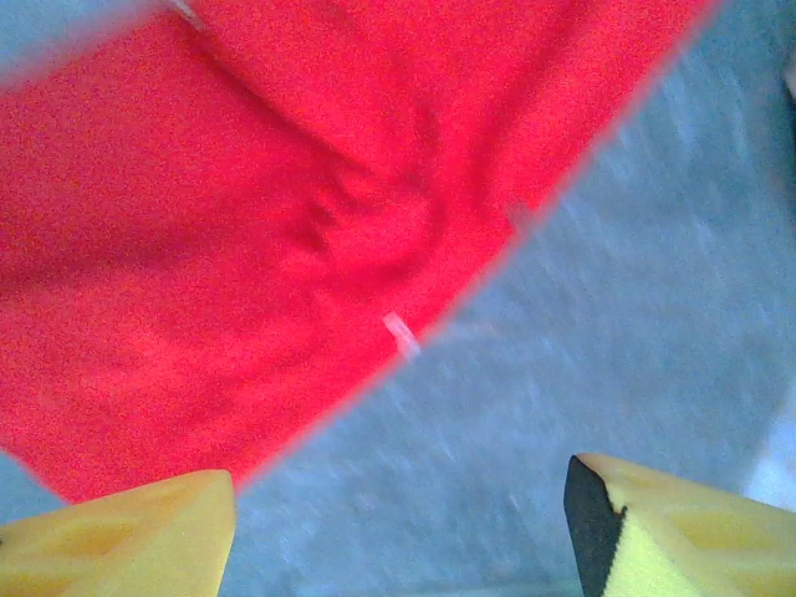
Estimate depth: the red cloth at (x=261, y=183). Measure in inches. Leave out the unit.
7.7
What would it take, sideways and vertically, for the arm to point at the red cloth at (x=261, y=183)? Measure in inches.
left 2.2, up 1.1
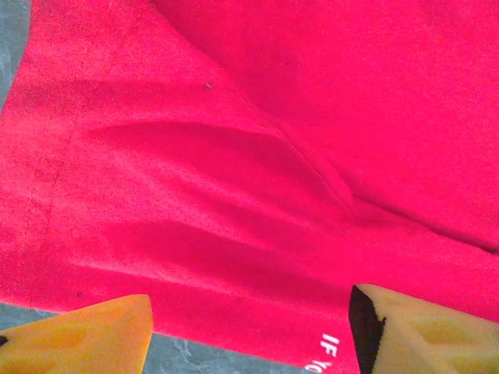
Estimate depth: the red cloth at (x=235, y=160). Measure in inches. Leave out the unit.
4.8
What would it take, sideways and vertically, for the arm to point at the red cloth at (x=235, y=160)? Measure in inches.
left 0.2, up 1.1
